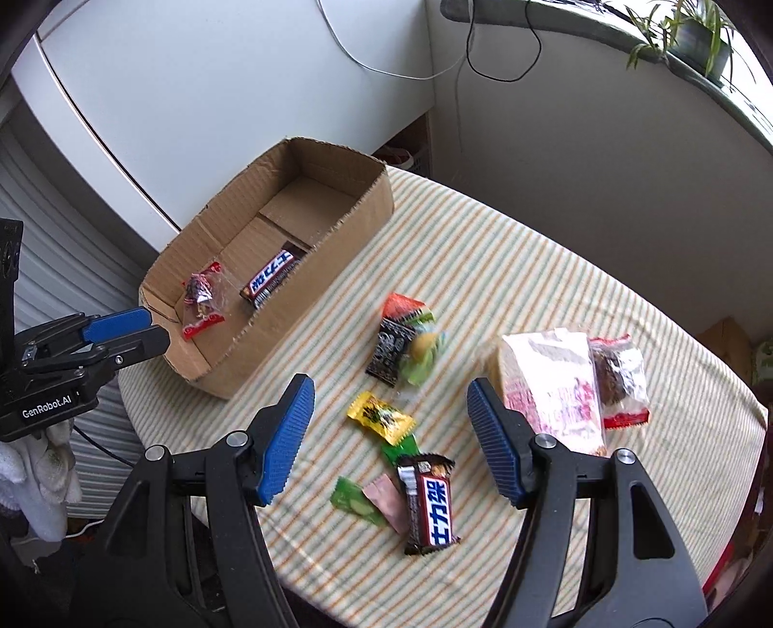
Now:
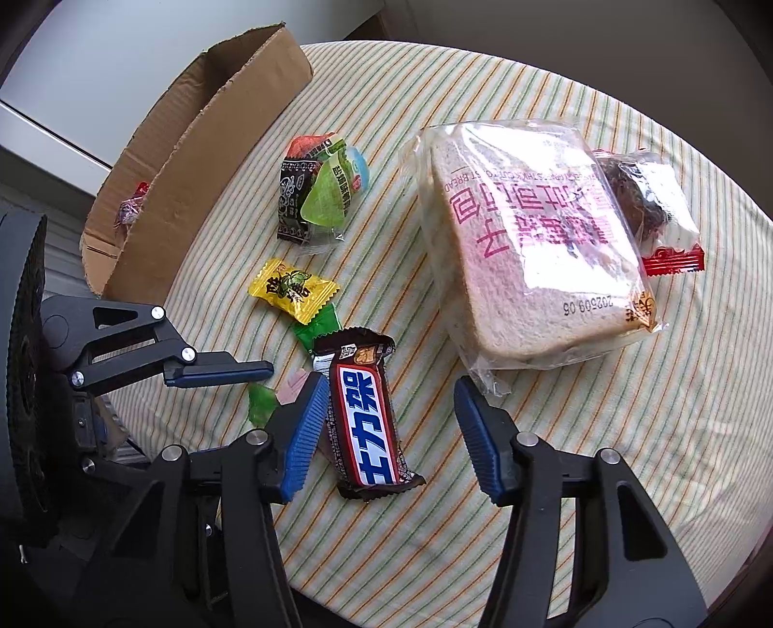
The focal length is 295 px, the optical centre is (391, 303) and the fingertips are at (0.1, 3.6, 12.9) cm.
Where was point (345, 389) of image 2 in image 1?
[427, 491]
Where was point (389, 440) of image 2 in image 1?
[448, 517]
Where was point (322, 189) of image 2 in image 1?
[420, 359]
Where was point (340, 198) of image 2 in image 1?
[427, 363]
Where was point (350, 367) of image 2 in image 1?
[431, 477]
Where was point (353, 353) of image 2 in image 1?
[430, 469]
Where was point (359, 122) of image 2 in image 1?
[436, 288]
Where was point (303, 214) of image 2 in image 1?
[401, 371]
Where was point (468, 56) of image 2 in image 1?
[522, 233]
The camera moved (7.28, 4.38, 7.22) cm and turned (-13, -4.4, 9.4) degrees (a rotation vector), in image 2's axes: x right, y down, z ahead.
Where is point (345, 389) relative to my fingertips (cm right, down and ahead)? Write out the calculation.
In image 1: (427, 491)
Lens distortion: too large to triangulate
Depth by eye ≈ 11.5 cm
Right of the camera ≈ -1.9 cm
Down from the camera ≈ 3.5 cm
From the fingertips = (right, down, depth) - fingertips = (-1.9, 3.5, 11.5) - (0.1, 3.6, 12.9) = (-2.0, -0.1, -1.4) cm
If I closed now, would that point be between the fingertips? yes
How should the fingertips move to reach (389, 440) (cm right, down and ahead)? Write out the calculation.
In image 1: (448, 517)
Lens distortion: too large to triangulate
Depth by eye ≈ 10.9 cm
Right of the camera ≈ -0.1 cm
Down from the camera ≈ 5.5 cm
From the fingertips = (right, down, depth) - fingertips = (-0.1, 5.5, 10.9) - (0.1, 3.6, 12.9) = (-0.2, 1.9, -2.0) cm
If I closed now, would that point be between the fingertips? maybe
